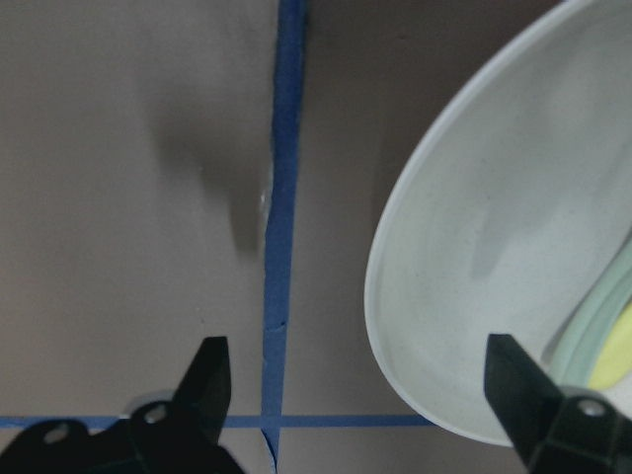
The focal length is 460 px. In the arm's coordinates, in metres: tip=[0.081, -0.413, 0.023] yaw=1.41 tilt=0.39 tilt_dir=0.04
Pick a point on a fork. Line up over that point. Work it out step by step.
Fork: pixel (616, 351)
Spot straight below the gripper: (348, 293)
Gap right in the image ≈ 0.111 m
Gap up in the image ≈ -0.029 m
Image right, in the arm's axes = (cos(yaw), sin(yaw)) = (cos(1.41), sin(1.41)) = (0.160, 0.987)
Image up, in the arm's axes = (-sin(yaw), cos(yaw)) = (-0.987, 0.160)
Move = gap right · image right + gap up · image up = 0.111 · (0.160, 0.987) + (-0.029) · (-0.987, 0.160) = (0.046, 0.105) m
New position = tip + move = (0.081, -0.413) + (0.046, 0.105) = (0.127, -0.308) m
Length of the move = √(0.046² + 0.105²) = 0.115 m
Lined up before moving (within 0.02 m)? 0.115 ≥ 0.02, so no
